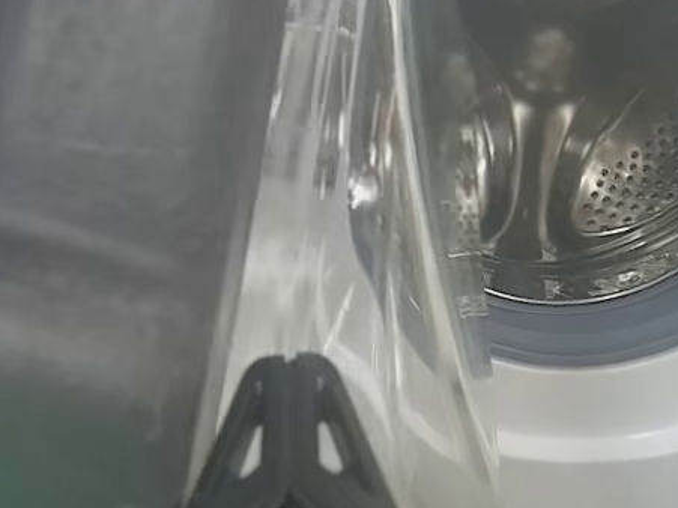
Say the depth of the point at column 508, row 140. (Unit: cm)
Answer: 51.8cm.
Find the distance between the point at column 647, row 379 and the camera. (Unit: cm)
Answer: 54.1cm.
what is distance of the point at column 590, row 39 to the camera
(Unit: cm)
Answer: 46.9cm.
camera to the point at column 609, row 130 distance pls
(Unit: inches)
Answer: 19.7in.
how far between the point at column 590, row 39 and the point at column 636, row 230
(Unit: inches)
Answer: 5.5in.
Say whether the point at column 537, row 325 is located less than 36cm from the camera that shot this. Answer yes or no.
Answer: No.
